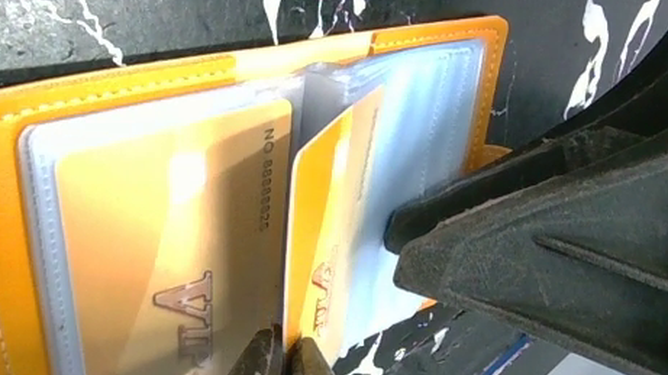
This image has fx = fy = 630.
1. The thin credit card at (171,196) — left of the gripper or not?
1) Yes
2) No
1) Yes
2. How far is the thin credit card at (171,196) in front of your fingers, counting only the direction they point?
0.9 cm
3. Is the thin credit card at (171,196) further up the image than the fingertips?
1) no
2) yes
2) yes
